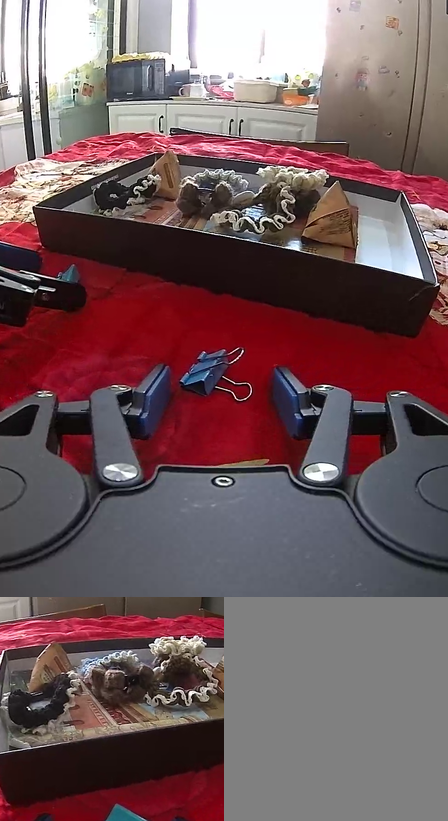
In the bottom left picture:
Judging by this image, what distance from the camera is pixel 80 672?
1.156ft

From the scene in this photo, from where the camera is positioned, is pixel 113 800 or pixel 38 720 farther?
pixel 38 720

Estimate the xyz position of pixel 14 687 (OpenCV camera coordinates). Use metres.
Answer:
(-0.107, -0.026, 0.315)

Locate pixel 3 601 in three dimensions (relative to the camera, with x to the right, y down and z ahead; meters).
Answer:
(-0.638, -0.659, 1.598)

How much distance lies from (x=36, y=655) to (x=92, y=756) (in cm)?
21.5

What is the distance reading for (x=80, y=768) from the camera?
0.174m

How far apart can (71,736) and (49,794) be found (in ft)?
0.208

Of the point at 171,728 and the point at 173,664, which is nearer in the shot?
the point at 171,728

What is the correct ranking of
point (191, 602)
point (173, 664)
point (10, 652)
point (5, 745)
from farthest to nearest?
point (191, 602) → point (10, 652) → point (173, 664) → point (5, 745)

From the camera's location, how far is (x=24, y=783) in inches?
6.57

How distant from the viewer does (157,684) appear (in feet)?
0.951

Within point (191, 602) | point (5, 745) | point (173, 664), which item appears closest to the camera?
point (5, 745)

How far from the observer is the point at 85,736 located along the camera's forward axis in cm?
23.2

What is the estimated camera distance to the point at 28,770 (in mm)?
164

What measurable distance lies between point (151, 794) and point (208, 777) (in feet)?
0.154

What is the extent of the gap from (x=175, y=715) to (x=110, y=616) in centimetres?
44.3

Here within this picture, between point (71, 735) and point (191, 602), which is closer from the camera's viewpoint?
point (71, 735)

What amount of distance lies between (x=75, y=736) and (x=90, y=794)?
59 millimetres

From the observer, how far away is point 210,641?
1.342 ft

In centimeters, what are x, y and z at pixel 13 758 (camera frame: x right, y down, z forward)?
(-5.5, 2.6, 15.7)

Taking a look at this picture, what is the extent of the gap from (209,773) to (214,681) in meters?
0.118

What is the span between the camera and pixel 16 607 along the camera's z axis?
1639 mm

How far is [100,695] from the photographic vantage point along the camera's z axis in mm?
295
